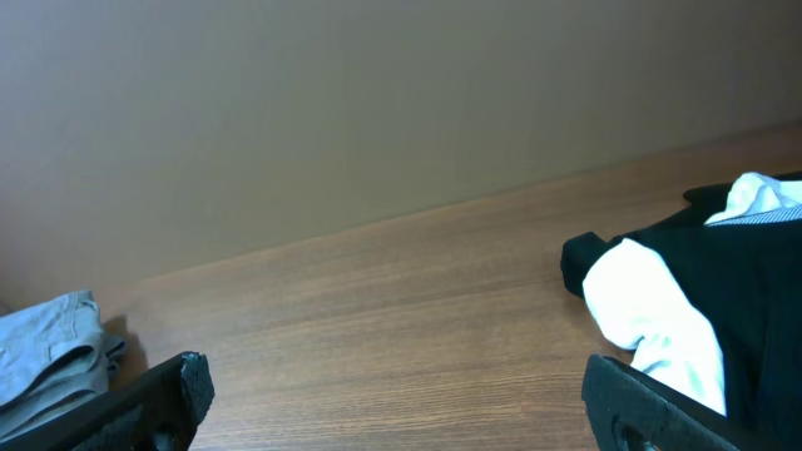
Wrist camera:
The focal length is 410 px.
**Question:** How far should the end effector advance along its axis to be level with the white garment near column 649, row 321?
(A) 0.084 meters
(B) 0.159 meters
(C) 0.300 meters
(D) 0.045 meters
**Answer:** (B)

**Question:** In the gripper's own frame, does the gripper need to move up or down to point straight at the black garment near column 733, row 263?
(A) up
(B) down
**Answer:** (B)

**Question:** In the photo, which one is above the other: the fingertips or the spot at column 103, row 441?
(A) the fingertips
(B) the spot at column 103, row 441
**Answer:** (A)

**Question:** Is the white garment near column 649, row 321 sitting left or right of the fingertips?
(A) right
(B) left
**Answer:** (A)

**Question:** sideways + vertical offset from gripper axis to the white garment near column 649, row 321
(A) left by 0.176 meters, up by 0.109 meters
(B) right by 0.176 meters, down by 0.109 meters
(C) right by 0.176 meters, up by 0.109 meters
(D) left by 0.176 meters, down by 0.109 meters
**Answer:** (B)

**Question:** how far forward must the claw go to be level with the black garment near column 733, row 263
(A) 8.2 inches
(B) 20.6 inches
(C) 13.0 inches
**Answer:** (A)

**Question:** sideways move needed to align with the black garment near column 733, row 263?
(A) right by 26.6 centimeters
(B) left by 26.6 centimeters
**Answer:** (A)

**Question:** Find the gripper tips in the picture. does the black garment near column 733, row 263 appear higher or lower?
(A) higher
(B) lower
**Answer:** (A)

